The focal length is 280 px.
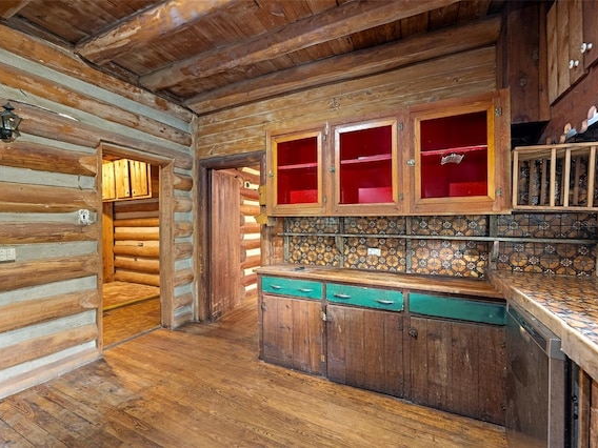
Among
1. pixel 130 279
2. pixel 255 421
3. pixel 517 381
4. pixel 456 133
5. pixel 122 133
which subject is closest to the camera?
pixel 517 381

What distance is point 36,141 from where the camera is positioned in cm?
225

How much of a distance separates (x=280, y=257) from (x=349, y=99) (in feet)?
6.21

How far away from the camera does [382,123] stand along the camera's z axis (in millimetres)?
2382

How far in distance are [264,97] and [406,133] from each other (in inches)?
73.0

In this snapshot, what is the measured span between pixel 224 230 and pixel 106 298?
270 cm

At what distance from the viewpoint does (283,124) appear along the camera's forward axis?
3318mm

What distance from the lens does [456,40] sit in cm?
241

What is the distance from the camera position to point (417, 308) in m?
2.14

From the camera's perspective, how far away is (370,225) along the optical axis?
2.84 metres

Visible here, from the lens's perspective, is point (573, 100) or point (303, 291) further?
point (303, 291)

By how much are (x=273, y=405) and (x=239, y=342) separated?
1.20m

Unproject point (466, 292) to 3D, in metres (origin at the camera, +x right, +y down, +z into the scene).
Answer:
(1.13, 0.47, 1.97)

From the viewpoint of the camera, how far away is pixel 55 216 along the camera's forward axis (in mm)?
2377

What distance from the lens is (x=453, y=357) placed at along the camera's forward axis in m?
2.04

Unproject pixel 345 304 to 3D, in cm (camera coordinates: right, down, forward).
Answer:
(38, 67, 236)

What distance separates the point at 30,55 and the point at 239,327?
344cm

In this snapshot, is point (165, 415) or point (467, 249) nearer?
point (165, 415)

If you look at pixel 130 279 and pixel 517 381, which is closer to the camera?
pixel 517 381

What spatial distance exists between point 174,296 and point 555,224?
12.8 ft

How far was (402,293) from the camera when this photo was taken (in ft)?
7.17

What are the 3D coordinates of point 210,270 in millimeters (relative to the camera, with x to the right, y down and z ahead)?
(-1263, 658, 3875)

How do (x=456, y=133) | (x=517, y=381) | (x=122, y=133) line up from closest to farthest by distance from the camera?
(x=517, y=381)
(x=456, y=133)
(x=122, y=133)
